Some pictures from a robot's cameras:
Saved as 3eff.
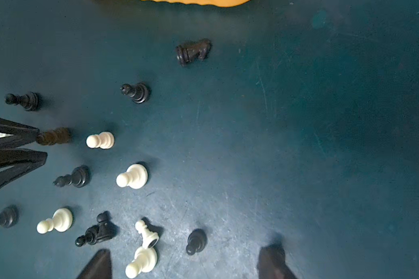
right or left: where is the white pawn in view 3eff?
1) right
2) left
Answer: 2
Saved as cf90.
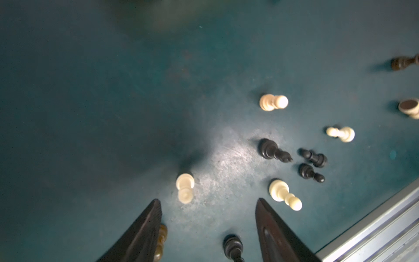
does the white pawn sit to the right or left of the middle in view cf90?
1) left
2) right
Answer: 2
